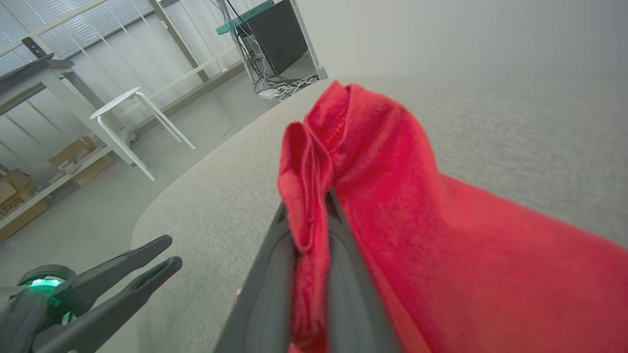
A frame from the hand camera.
> Camera distance of the point at x=531, y=153 in cm? Leave out the unit.
20.4
> Please give distance of the point at x=540, y=125 from the point at x=573, y=202. [cm] Leave out the unit.
10.9
> Determine whether the point at x=572, y=162 or the point at x=540, y=125 is closer to the camera.
point at x=572, y=162
> Looking at this photo, what's the depth of the point at x=504, y=186 in cm? Leave out the unit.
18.7
> Find the depth of the point at x=465, y=171. [cm] Leave out the unit.
21.1
> Measure the point at x=531, y=153 to the point at x=465, y=171, straight line. [cm] Leave out the unit.
5.8
